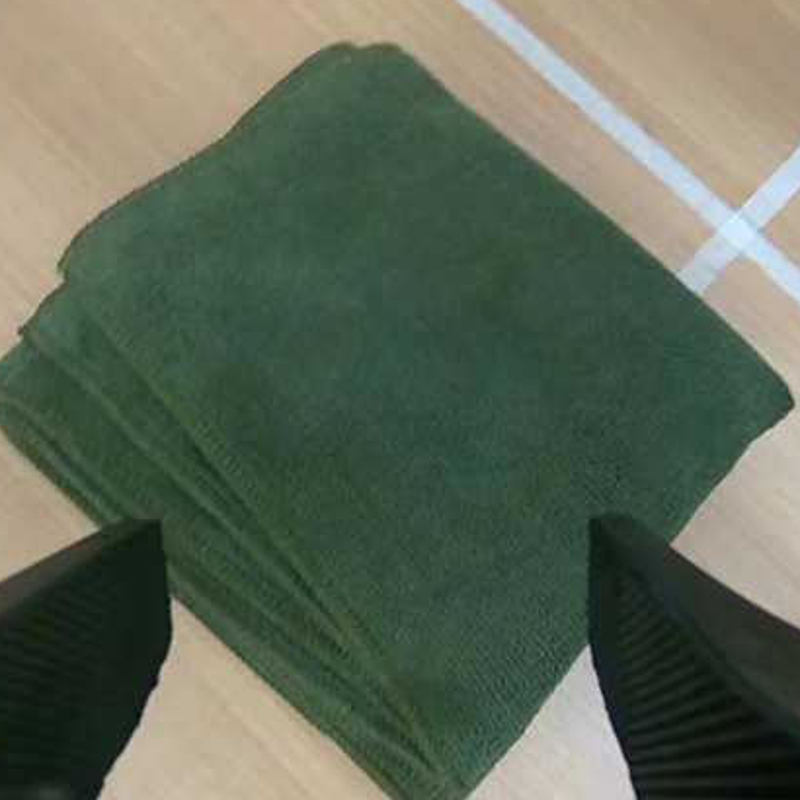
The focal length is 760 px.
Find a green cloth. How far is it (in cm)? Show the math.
Pixel: (356, 348)
Endpoints: (190, 607), (566, 187)
Size in the image = √((566 - 190)² + (607 - 187)²) = 564 px
Actual size ≈ 17.9 cm
Distance from the camera = focal length × actual size / size in the image = 760 × 17.9 / 564 = 24.1 cm
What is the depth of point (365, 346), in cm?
23.6
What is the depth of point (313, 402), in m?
0.230
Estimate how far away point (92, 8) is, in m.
0.290
